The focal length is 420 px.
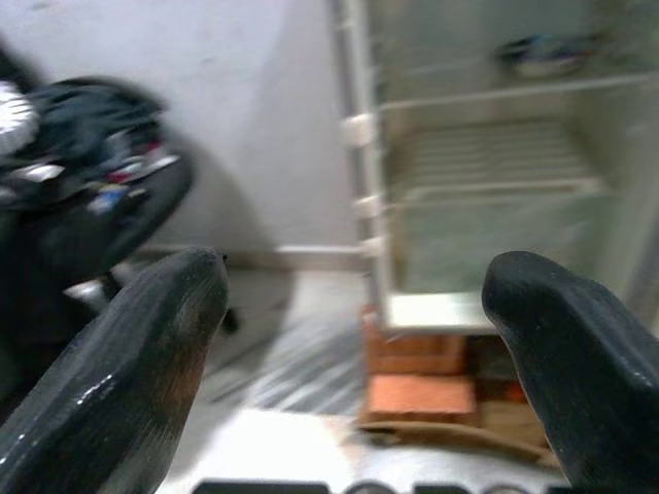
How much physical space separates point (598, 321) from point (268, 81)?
3.286ft

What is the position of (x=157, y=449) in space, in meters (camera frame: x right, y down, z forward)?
(-0.028, 0.033, 0.068)

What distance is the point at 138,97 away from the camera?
0.976 m

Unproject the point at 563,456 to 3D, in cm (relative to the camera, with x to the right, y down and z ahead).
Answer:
(4.1, 3.7, 7.4)

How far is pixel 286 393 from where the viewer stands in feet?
3.227

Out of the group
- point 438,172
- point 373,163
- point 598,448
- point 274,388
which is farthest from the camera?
point 274,388

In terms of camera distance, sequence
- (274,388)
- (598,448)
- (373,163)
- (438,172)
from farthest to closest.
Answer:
(274,388), (438,172), (373,163), (598,448)

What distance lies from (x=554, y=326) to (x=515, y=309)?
0.013 meters

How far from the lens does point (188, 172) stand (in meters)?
0.985

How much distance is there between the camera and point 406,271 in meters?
0.816

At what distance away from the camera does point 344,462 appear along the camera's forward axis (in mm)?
845

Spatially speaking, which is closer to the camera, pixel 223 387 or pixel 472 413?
pixel 472 413

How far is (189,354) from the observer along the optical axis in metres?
0.078

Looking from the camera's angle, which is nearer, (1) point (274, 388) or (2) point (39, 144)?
(2) point (39, 144)

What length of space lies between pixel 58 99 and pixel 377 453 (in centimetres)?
98.9

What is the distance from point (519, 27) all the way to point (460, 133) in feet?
0.696

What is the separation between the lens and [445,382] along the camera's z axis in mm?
874

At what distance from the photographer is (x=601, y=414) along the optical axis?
0.208ft

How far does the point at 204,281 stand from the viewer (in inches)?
3.33

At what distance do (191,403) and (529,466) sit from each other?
0.911 meters

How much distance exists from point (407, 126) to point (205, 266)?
2.830ft

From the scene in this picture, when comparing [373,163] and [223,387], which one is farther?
[223,387]

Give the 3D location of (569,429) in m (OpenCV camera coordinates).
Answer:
(0.041, 0.031, 0.071)
